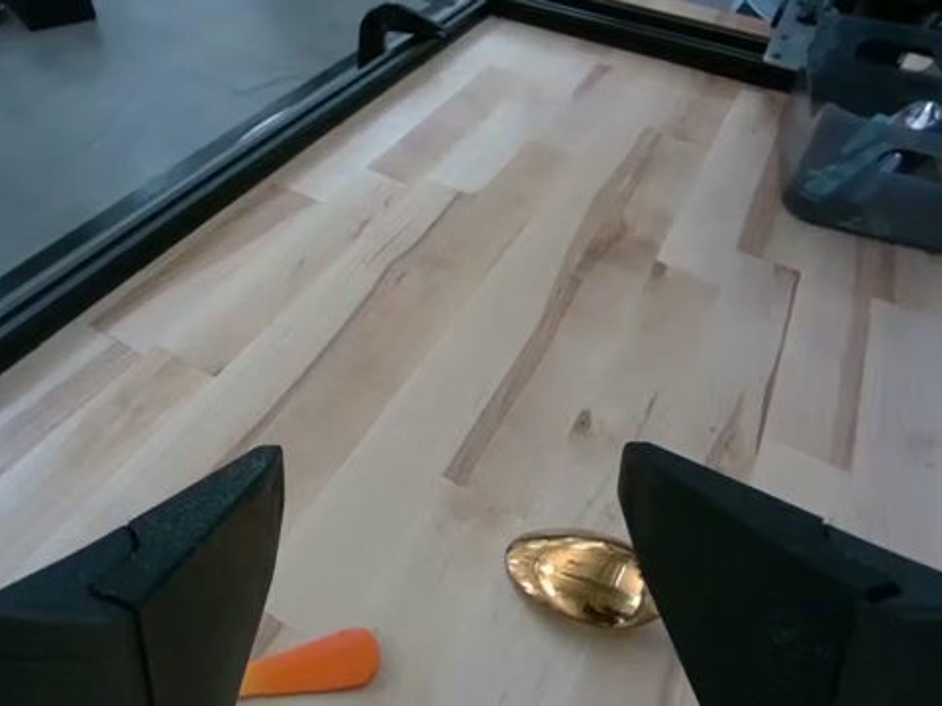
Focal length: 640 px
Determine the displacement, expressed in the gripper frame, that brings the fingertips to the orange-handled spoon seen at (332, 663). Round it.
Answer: 1 inch left, 6 inches down, 4 inches forward
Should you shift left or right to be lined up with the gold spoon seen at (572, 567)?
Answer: right
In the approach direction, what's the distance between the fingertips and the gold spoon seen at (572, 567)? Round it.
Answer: around 5 inches
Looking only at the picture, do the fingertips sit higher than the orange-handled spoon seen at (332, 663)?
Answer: yes
